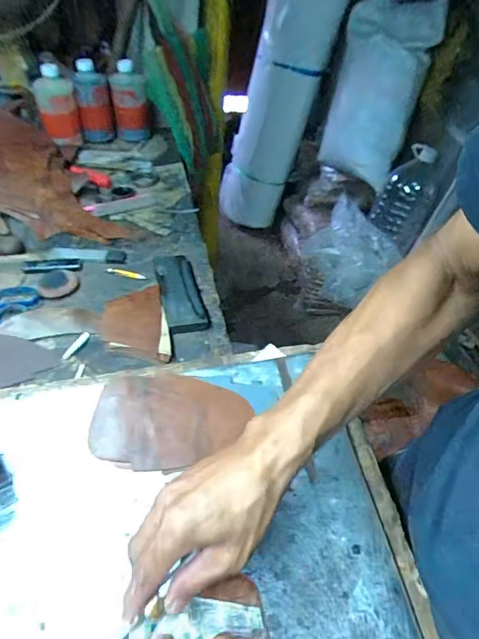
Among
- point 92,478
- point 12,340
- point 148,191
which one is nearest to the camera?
point 92,478

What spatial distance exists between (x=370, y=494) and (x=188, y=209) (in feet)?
1.910

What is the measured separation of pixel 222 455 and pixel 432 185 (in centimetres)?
151.3

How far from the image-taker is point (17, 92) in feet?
2.958

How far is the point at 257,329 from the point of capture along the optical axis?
1796 mm

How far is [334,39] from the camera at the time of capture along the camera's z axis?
2020mm

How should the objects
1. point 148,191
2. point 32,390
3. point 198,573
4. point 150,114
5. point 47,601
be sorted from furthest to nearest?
point 150,114 → point 148,191 → point 32,390 → point 47,601 → point 198,573

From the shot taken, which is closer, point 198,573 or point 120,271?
point 198,573

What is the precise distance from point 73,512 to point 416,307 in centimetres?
34.6

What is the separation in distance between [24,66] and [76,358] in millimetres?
819

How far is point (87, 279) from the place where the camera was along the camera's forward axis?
0.621 meters

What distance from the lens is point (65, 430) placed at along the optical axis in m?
0.440

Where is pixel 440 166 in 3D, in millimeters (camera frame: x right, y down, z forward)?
(709, -539, 1534)

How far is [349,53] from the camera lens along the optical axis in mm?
1681

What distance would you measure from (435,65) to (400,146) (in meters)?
0.297

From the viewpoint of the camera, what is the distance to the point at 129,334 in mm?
539

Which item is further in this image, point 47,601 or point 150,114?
point 150,114

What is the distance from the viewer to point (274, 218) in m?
2.156

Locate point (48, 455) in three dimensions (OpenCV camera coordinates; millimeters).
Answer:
(-186, 133, 425)

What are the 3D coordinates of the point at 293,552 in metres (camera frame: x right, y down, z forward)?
(0.046, 0.197, 0.369)

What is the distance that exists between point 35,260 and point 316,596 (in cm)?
56.2

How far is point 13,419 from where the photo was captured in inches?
17.46

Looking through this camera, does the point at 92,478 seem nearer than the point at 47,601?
No
